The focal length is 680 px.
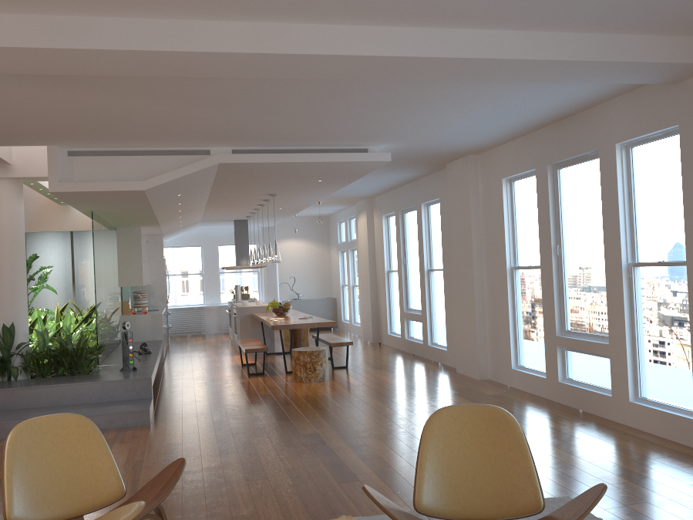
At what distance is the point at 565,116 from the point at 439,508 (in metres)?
4.41

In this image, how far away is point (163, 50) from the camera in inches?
145

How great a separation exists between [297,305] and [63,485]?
12.8 metres

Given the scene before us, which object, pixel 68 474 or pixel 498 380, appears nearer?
pixel 68 474

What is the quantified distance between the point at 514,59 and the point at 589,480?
2.66m

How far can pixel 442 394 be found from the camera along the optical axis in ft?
24.3

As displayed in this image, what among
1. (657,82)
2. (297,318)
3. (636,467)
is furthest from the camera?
(297,318)

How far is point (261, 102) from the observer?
5.23 metres

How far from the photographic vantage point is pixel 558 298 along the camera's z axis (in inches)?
265

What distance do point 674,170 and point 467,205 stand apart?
3.30 meters

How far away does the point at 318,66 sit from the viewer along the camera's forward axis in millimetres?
4109

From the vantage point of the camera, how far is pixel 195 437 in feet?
19.5

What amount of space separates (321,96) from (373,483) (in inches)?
110

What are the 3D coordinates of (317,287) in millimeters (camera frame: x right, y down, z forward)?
(-693, 664, 16581)

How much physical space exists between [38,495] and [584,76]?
162 inches

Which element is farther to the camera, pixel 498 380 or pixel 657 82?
pixel 498 380

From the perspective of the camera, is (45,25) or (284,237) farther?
(284,237)

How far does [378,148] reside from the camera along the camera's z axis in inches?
295

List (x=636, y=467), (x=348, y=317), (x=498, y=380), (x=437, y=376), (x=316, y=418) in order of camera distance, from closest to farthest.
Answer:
(x=636, y=467) → (x=316, y=418) → (x=498, y=380) → (x=437, y=376) → (x=348, y=317)

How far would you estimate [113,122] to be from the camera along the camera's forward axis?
563 centimetres

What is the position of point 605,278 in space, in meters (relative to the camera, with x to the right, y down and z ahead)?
(2.22, 0.16, 5.91)

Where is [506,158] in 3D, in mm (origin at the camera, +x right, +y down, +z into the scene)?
(1767, -1118, 7564)

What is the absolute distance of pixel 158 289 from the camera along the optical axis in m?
13.7
